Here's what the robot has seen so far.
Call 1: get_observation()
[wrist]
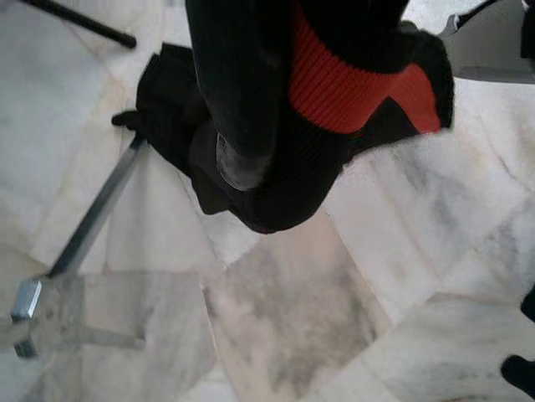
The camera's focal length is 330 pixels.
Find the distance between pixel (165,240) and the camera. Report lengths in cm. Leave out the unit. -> 62.1
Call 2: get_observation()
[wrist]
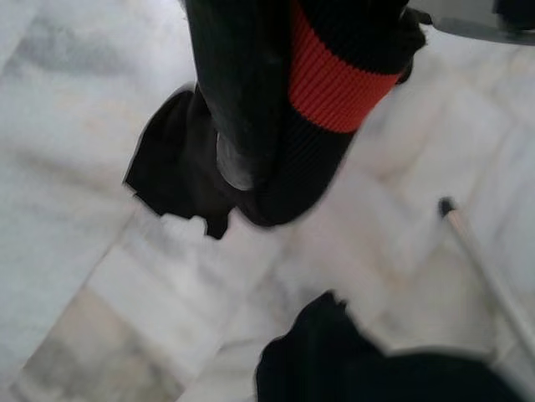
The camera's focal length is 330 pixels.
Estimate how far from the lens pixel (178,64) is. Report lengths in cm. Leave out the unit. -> 58.7
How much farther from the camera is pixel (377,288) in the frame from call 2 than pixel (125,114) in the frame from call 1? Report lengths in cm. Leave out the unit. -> 10.7
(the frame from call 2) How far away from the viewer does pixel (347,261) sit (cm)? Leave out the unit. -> 67.8
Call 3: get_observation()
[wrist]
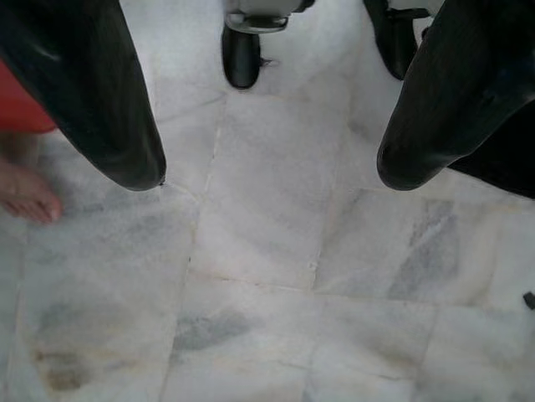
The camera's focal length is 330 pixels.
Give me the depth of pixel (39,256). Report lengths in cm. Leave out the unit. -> 65.2
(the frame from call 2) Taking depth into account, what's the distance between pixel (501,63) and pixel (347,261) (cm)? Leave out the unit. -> 47.5
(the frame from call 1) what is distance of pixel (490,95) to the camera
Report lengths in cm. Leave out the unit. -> 60.8
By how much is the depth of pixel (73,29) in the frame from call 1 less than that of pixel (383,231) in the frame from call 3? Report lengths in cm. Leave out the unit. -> 13.3
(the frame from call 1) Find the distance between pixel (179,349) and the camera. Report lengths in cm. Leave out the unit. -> 63.8
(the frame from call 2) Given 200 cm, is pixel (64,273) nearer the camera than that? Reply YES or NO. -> YES
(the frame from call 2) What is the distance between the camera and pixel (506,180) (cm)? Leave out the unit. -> 67.0
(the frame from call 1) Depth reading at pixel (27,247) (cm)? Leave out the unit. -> 62.6
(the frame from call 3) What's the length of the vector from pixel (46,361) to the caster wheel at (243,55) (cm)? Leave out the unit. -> 72.6
